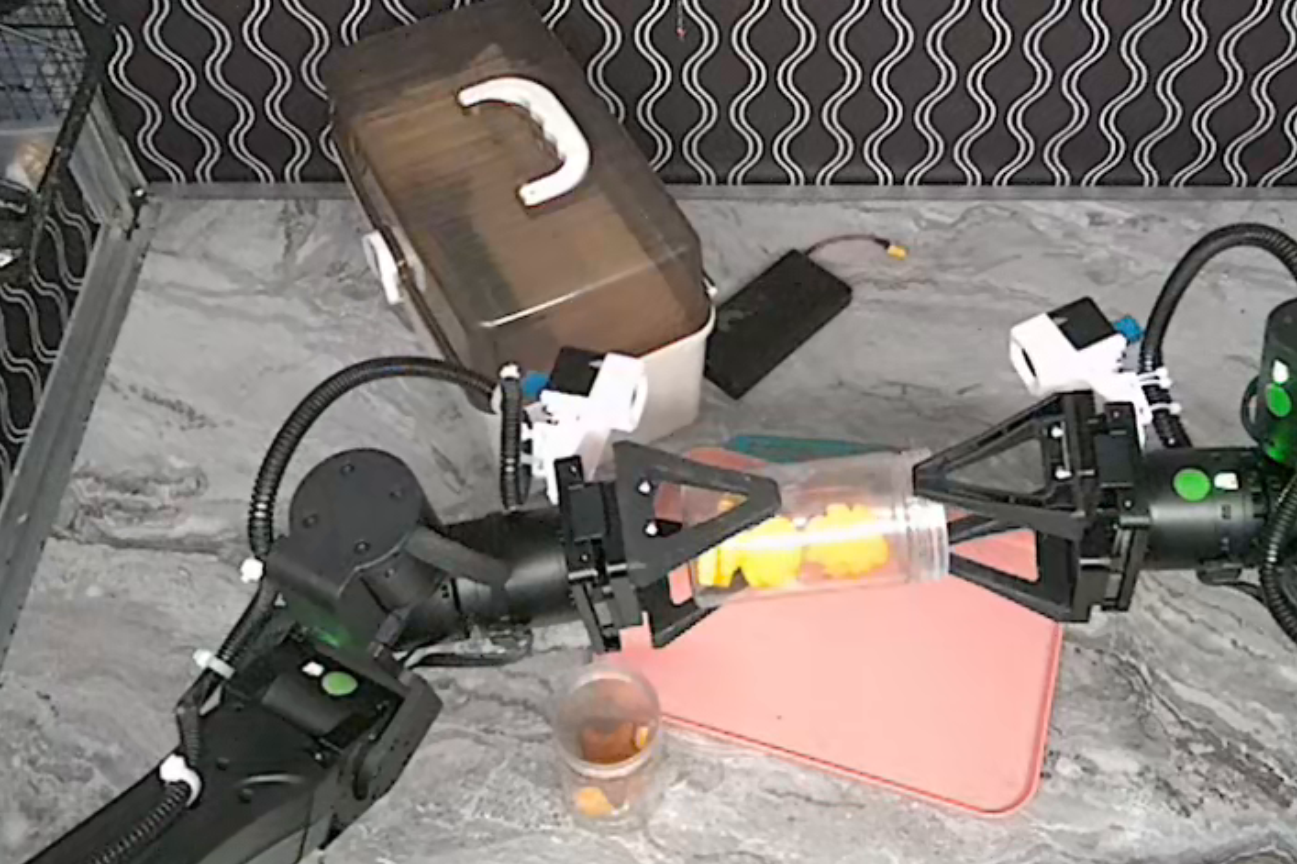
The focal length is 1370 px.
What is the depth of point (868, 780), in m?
0.893
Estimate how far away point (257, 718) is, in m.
0.591
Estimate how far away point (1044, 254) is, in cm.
119.3
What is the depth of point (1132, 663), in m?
0.952
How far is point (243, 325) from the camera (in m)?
1.140
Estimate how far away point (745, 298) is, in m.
1.124
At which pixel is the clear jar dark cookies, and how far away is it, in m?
(608, 716), 0.926 m
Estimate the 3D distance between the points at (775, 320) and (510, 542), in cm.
50.9
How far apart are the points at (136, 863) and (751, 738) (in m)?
0.477
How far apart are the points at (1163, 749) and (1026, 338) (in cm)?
37.6
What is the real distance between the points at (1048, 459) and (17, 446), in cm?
86.7
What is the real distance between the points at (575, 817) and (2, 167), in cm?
53.7
